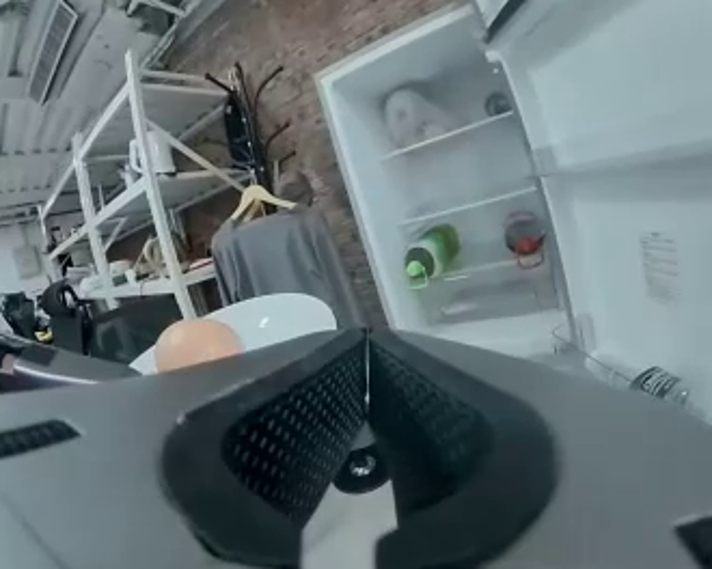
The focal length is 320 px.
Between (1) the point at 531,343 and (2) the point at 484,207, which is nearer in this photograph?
(1) the point at 531,343

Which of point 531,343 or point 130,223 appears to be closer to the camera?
point 531,343

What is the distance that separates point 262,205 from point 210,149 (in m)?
1.018

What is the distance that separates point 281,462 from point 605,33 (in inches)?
18.62

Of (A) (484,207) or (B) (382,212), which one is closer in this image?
(B) (382,212)

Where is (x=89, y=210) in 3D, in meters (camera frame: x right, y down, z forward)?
(-1.636, -0.344, 1.671)

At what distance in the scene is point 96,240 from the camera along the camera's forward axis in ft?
5.665

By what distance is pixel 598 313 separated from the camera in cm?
51.3

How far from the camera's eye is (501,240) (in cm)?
104.5

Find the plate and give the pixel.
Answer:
(262, 324)

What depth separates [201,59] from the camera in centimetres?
161.4

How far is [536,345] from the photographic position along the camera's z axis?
0.717 metres

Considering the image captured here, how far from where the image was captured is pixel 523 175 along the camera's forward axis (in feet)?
3.067

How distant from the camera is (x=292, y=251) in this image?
1.075 metres

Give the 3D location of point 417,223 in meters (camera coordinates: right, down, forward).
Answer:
(0.201, -0.195, 1.045)

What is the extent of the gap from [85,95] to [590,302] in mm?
3304

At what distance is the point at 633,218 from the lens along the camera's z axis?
0.354m

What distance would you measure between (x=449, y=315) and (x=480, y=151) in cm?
53.7
